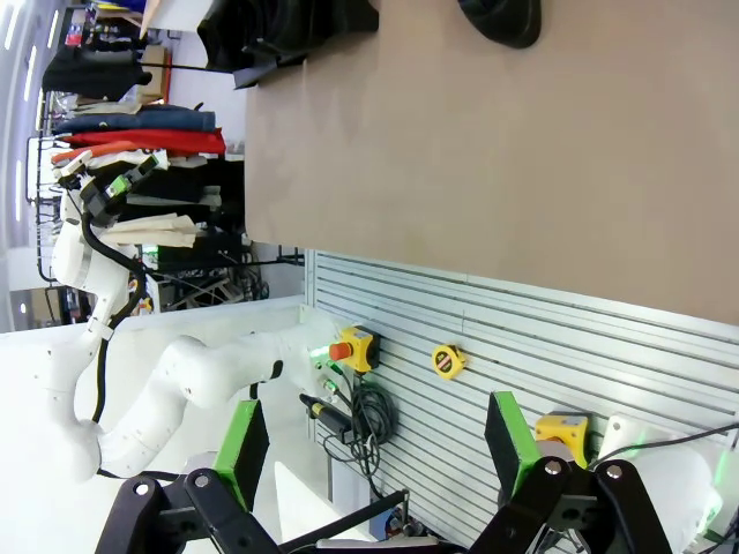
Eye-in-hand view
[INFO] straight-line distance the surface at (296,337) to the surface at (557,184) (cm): 69
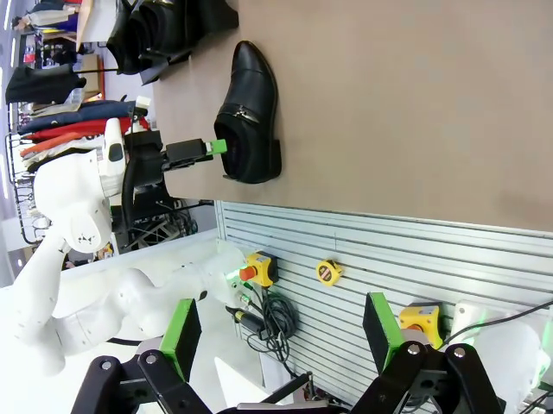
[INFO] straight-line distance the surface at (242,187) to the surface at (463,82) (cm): 50
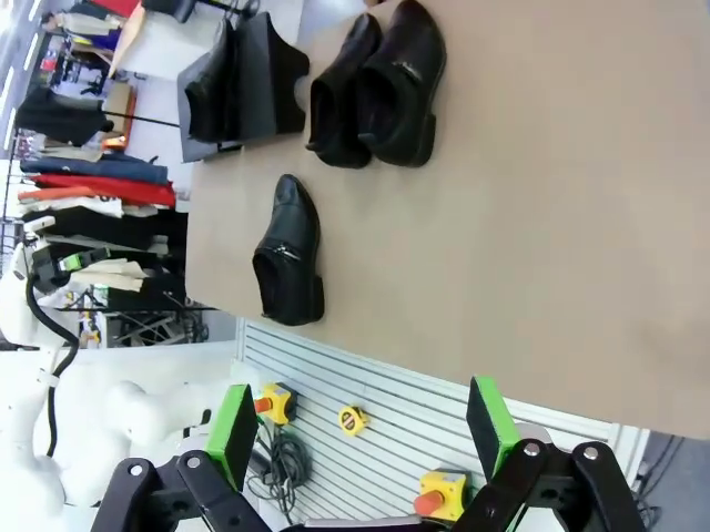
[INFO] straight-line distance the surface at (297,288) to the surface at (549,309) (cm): 38
